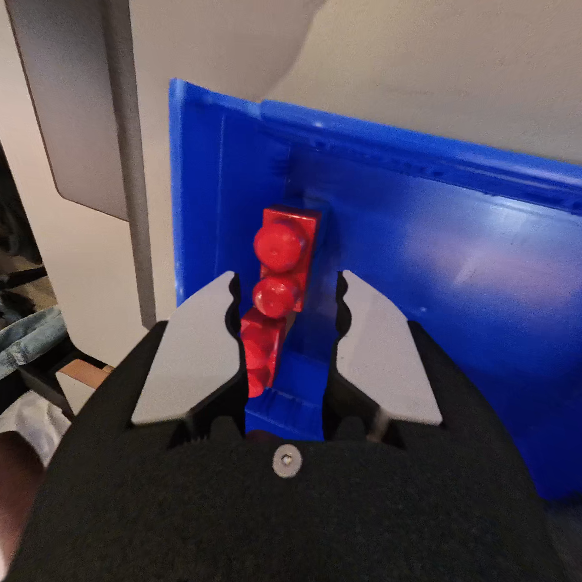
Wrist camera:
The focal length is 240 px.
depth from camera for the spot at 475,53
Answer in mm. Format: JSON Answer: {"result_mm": 127}
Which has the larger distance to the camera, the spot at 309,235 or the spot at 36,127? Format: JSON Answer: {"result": "spot at 36,127"}
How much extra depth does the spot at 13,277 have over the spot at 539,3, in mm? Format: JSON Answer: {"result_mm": 531}
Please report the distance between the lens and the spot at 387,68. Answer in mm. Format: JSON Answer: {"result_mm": 140}
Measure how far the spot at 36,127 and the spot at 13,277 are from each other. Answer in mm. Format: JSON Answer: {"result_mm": 650}
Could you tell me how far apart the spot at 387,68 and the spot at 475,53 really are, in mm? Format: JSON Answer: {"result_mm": 43}
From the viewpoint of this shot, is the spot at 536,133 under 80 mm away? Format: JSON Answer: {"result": false}
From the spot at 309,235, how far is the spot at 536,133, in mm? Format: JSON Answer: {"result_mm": 135}
